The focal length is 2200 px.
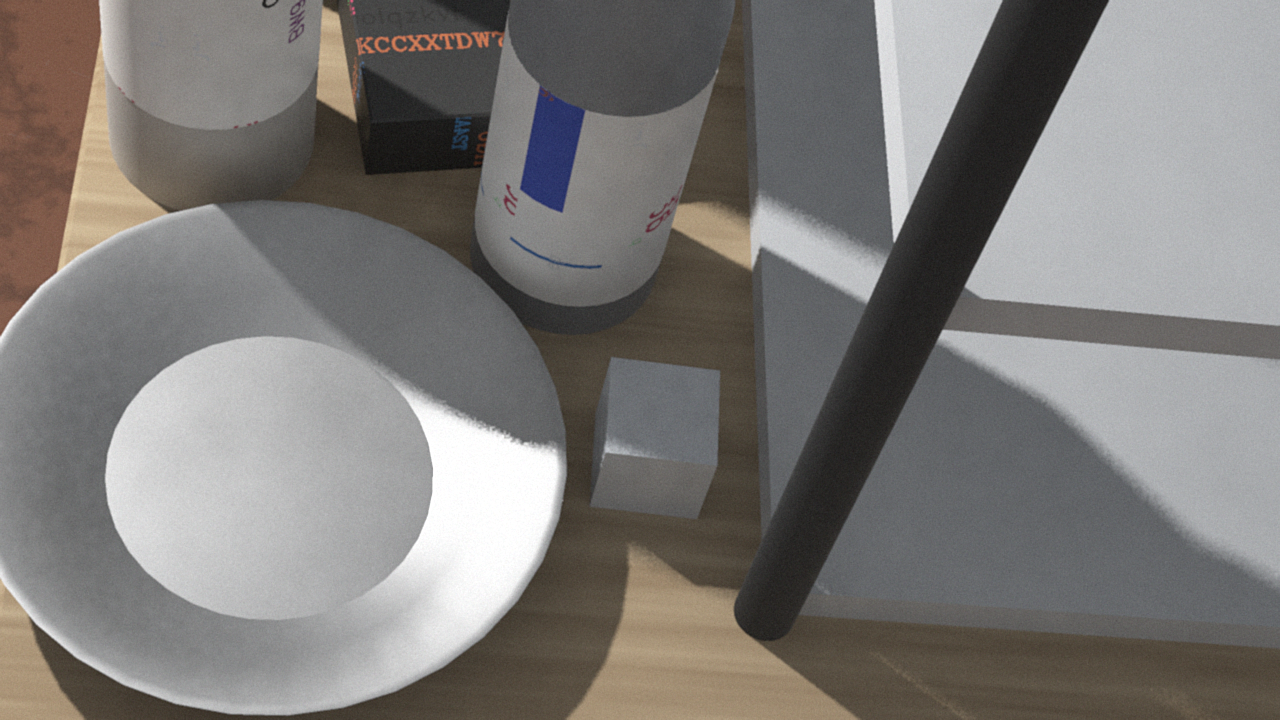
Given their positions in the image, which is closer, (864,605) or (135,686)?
(135,686)

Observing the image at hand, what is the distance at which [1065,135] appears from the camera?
0.499 meters

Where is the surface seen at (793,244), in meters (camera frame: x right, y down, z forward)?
(0.045, -0.034, 0.650)

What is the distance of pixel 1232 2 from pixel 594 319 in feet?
0.656

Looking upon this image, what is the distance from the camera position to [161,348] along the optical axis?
0.604m

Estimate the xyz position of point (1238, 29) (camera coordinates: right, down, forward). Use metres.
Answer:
(0.143, -0.079, 0.526)

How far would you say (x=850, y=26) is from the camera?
2.298 feet

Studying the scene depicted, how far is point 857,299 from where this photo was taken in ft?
2.110

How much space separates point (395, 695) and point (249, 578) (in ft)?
0.161

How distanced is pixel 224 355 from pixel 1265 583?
0.296 metres

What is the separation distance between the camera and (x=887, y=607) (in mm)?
596

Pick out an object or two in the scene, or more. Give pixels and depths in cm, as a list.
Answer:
- plate [272,457]: 59.4 cm

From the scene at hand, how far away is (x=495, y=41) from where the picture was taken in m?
0.656

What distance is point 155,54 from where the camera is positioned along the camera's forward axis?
582 mm

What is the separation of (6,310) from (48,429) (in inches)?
30.92

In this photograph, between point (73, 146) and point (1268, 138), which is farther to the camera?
point (73, 146)

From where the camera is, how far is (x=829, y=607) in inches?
23.44

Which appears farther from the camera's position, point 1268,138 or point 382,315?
point 382,315
